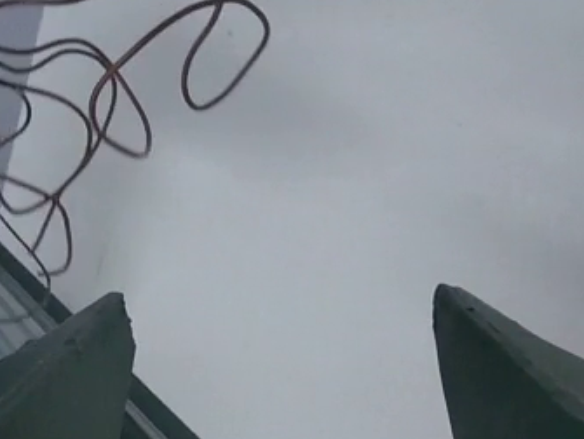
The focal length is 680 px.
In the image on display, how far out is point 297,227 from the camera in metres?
0.423

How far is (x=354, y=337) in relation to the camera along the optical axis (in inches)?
15.24

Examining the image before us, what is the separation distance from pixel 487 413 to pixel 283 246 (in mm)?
323

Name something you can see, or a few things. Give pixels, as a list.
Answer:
- cables (86, 56)

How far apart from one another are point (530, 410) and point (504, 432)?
1.3cm

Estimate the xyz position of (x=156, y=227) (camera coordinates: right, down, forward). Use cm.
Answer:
(-10.4, 0.6, 52.2)

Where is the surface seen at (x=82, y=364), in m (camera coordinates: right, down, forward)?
(-0.034, 0.024, 0.109)

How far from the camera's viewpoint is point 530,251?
1.051 feet

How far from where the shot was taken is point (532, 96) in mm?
324

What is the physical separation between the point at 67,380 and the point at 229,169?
0.370 metres

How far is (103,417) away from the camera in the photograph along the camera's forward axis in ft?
0.396

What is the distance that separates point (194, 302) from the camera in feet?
1.593

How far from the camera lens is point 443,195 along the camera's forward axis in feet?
1.160

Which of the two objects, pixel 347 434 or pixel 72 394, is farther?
pixel 347 434

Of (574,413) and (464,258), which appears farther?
(464,258)

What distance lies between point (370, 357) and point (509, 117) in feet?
0.489

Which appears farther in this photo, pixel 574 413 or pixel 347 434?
pixel 347 434

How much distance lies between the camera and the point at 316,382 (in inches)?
15.92
